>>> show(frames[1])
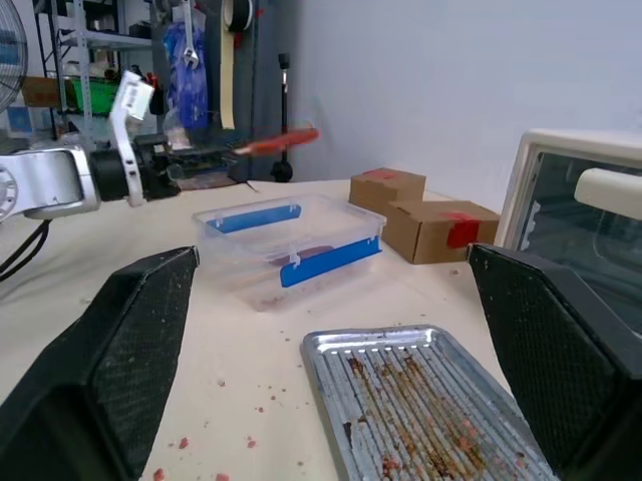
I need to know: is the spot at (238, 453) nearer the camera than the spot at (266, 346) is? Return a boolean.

True

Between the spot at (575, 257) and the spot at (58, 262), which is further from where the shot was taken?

From the camera's viewpoint, the farther of the spot at (58, 262) and the spot at (575, 257) is the spot at (58, 262).

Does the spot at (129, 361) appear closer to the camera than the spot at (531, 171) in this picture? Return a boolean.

True

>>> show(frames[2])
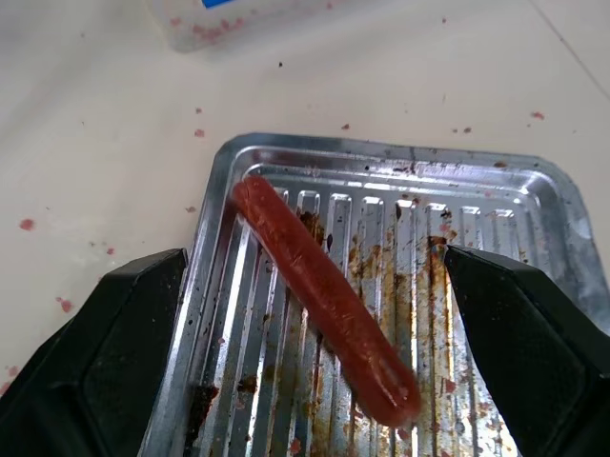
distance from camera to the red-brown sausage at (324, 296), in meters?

The depth of the red-brown sausage at (324, 296) is 0.123 m.

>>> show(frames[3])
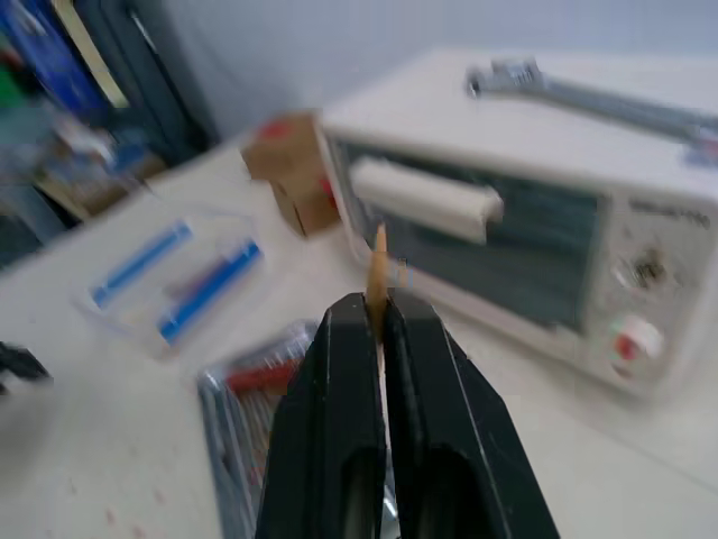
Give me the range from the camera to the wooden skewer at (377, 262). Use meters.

The depth at the wooden skewer at (377, 262) is 0.097 m.

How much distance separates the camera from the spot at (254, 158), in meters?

The spot at (254, 158) is at a depth of 0.753 m.

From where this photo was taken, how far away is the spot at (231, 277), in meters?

The depth at the spot at (231, 277) is 0.522 m.

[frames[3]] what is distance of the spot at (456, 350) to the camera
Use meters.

Measured from the camera, the spot at (456, 350) is 0.072 m away.

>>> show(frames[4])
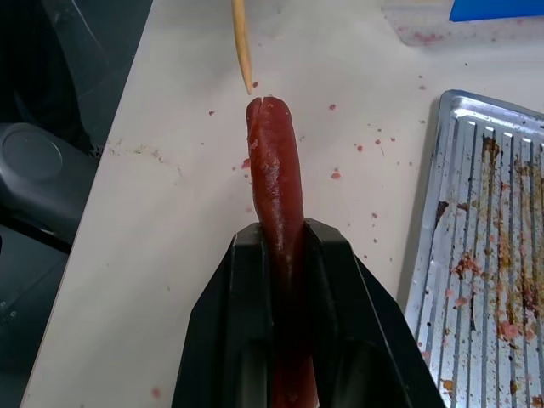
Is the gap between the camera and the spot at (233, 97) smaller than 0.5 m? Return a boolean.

True

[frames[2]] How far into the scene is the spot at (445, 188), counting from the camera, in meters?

Seen from the camera, the spot at (445, 188) lies at a depth of 0.147 m.

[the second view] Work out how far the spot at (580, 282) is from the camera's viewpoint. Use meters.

In camera coordinates, the spot at (580, 282) has a depth of 0.129 m.

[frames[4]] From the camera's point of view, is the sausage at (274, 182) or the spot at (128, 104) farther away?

Of the spot at (128, 104) and the sausage at (274, 182), the one sitting further away is the spot at (128, 104).

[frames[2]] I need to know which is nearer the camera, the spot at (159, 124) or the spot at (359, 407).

Between the spot at (159, 124) and the spot at (359, 407), the one more in the foreground is the spot at (359, 407).

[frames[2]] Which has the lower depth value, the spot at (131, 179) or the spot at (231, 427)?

Of the spot at (231, 427) and the spot at (131, 179), the one nearer the lens is the spot at (231, 427).

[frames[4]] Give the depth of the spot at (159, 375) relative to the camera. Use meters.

The range from the camera to the spot at (159, 375) is 0.139 m.

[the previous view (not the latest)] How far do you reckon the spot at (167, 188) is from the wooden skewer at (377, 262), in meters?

From the spot at (167, 188) to the wooden skewer at (377, 262) it is 0.899 m.

